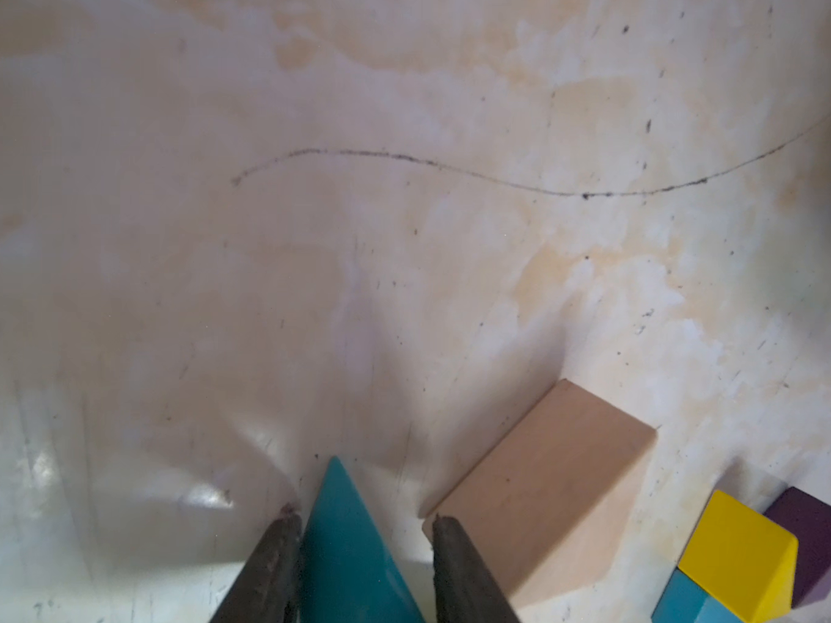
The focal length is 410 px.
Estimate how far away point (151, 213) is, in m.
0.07
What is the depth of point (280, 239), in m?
0.08
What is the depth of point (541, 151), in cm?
9.5
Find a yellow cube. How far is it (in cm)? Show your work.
Pixel: (740, 551)
Opposite edges: (721, 603), (769, 520)
Apparent span = √((769 − 721)² + (603 − 520)²) = 96 px
Real span ≈ 4.0 cm
Depth = focal length × real span / apparent span = 410 × 4.0 / 96 = 17.1 cm
